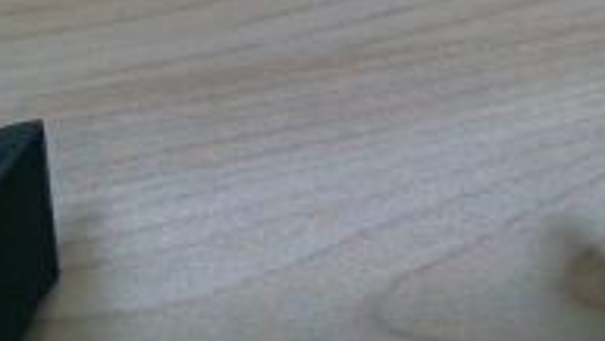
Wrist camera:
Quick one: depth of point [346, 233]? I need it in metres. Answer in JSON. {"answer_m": 0.105}
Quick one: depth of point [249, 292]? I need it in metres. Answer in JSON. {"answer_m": 0.100}
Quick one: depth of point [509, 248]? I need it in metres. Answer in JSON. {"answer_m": 0.105}
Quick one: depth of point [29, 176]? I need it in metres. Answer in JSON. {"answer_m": 0.081}
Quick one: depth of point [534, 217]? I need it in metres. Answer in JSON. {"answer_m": 0.107}
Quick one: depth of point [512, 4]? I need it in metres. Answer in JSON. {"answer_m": 0.123}
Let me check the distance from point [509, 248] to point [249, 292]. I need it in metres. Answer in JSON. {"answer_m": 0.040}
